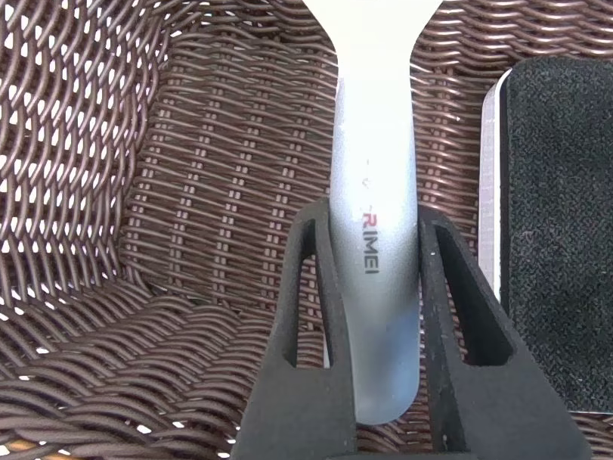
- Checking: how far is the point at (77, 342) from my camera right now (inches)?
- I'd say 6.8 inches.
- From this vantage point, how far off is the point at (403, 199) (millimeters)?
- About 156 millimeters from the camera.
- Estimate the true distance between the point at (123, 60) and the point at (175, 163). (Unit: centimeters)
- Looks like 4.9 centimeters.
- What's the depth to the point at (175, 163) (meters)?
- Its depth is about 0.228 meters.
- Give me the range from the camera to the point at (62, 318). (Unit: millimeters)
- Around 180 millimeters.
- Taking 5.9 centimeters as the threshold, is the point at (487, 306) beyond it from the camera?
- Yes.
